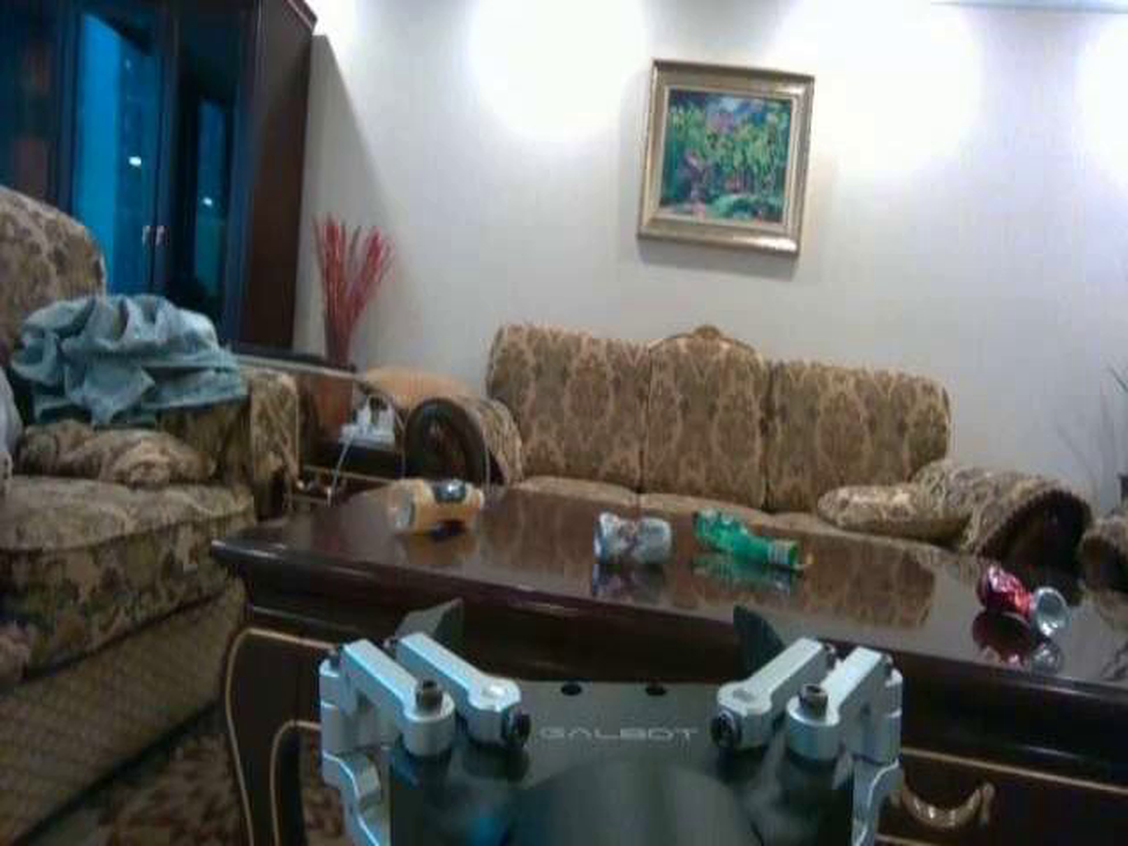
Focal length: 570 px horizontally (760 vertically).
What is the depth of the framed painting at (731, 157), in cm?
278.0
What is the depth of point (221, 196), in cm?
271.6
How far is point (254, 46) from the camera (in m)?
2.647
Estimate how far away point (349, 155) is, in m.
3.036
